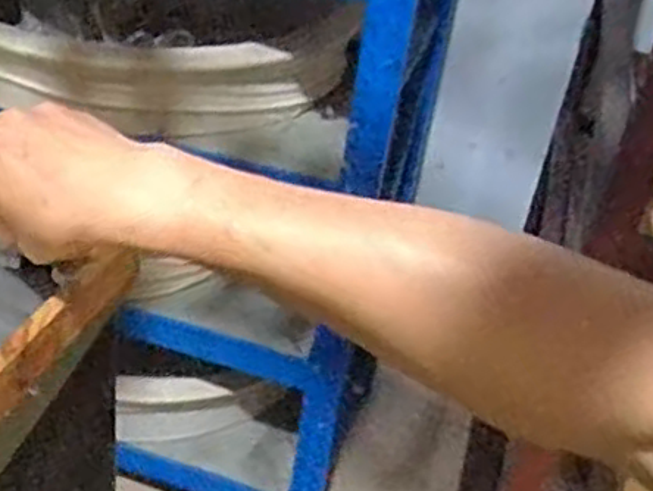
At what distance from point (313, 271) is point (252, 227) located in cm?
3.6

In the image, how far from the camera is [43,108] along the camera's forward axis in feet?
1.53

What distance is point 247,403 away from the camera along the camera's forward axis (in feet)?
6.04

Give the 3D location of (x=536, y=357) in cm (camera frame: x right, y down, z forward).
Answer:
(8.1, 4.4, 37.3)

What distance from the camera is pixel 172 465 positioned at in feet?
6.27

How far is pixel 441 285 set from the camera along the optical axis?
37.6 centimetres

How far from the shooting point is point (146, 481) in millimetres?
1949

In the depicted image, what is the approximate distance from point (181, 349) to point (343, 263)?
1469 mm

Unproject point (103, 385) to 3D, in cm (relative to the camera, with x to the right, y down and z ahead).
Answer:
(-19.7, 12.4, 78.5)

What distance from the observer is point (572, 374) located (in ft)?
1.21

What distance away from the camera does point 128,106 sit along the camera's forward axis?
143.1 centimetres

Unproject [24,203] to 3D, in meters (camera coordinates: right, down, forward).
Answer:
(-0.149, -0.021, 0.431)

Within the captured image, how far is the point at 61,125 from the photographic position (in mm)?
453

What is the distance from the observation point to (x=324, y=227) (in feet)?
1.31

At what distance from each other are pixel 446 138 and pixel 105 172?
6.414 feet

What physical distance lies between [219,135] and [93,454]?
31.91 inches
